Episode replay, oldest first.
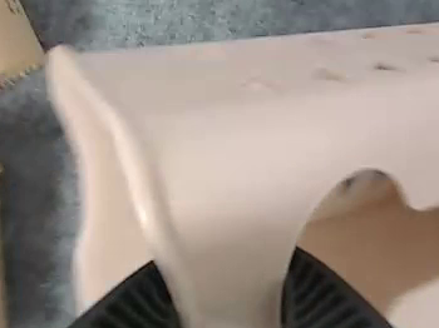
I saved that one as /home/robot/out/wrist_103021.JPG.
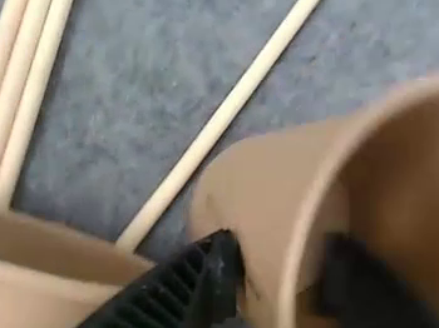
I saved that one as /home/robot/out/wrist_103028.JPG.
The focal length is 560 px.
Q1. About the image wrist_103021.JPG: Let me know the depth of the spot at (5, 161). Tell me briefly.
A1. I'd say 26.3cm.

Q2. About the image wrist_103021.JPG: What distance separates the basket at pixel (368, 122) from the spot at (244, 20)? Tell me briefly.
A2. I get 14.2cm.

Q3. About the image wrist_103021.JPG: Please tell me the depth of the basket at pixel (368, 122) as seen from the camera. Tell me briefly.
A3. Roughly 12.2cm.

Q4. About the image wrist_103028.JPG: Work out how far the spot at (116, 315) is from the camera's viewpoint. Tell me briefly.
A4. Roughly 10.2cm from the viewpoint.

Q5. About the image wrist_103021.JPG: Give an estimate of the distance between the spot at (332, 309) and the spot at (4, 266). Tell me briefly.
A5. About 19.9cm apart.

